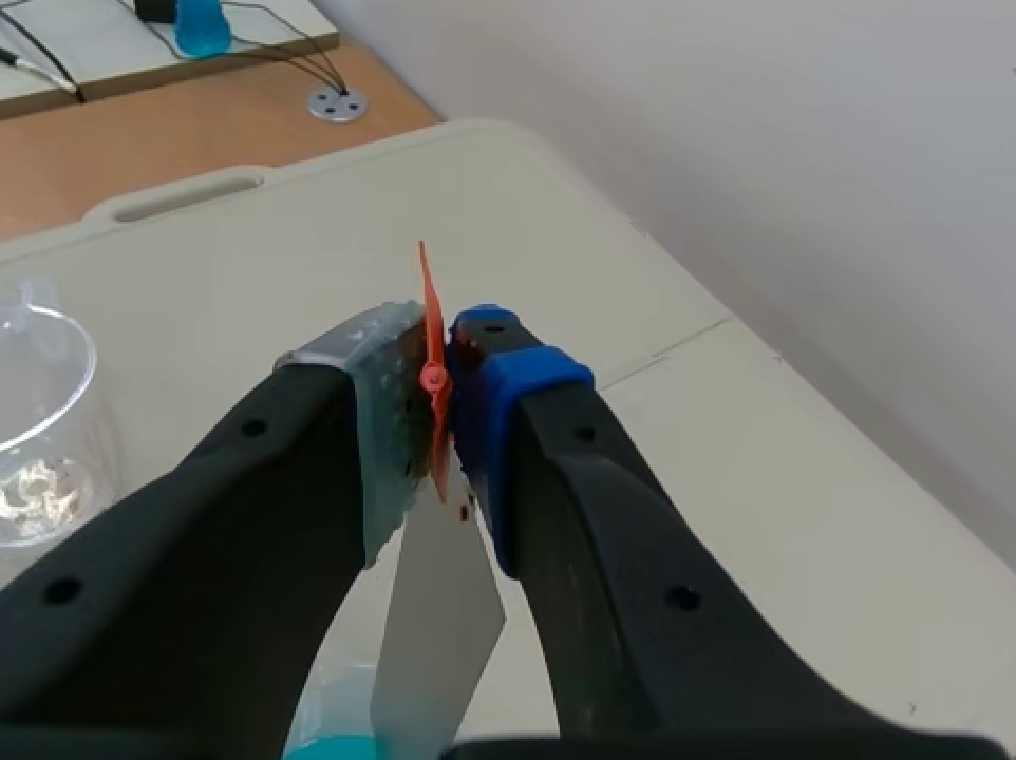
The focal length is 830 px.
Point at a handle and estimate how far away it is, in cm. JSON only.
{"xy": [142, 205], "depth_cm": 55.8}
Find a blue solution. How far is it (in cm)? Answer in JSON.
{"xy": [199, 28], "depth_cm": 102.1}
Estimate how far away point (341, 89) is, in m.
1.041
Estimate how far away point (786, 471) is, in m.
0.482
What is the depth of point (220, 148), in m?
0.930
